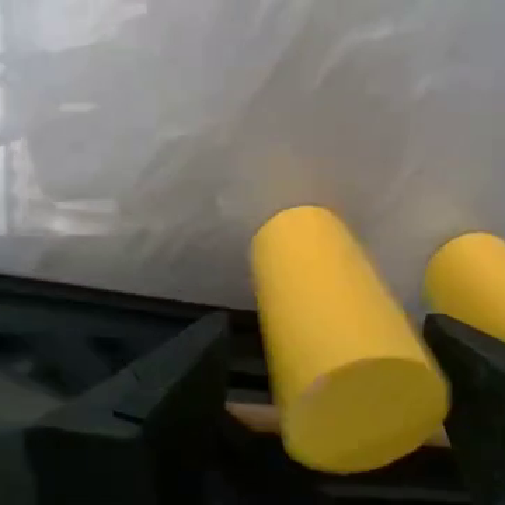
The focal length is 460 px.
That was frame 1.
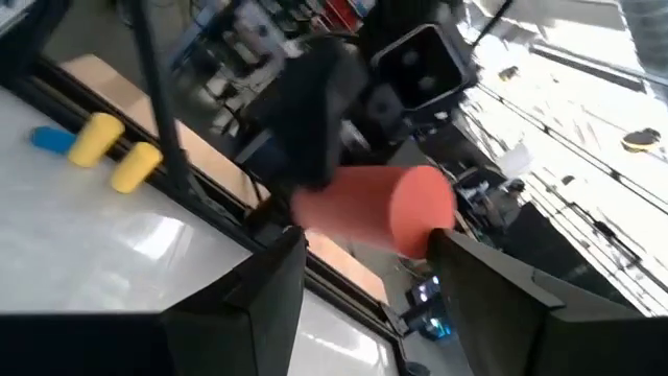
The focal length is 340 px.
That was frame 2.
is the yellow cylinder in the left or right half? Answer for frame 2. Left.
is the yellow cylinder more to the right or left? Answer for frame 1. Right.
